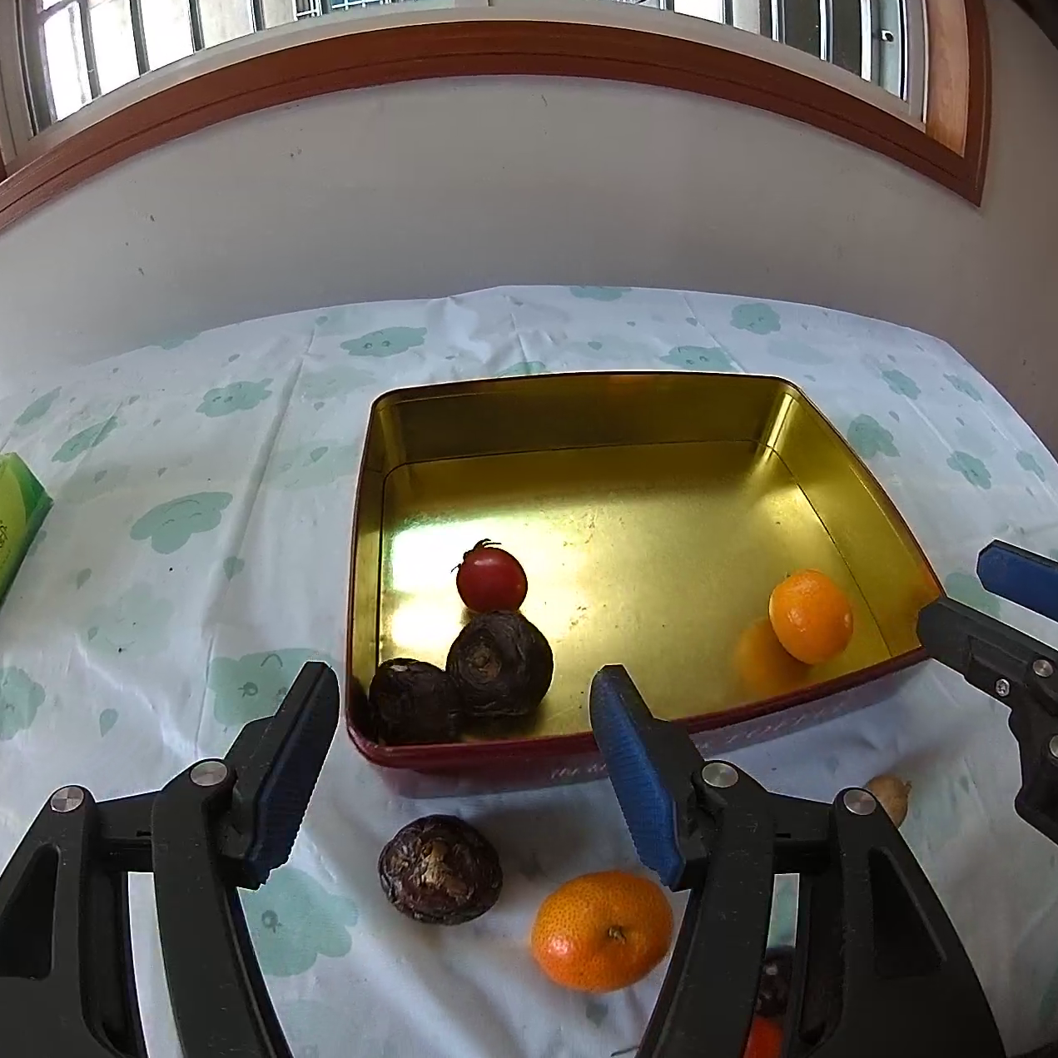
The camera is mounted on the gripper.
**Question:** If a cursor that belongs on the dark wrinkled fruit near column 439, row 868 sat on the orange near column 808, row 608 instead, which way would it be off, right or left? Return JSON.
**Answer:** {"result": "right"}

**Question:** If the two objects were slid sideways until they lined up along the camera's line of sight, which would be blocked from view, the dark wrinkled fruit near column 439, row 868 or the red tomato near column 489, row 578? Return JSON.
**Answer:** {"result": "the red tomato"}

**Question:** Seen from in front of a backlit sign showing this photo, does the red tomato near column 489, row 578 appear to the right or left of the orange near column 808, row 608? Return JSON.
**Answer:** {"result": "left"}

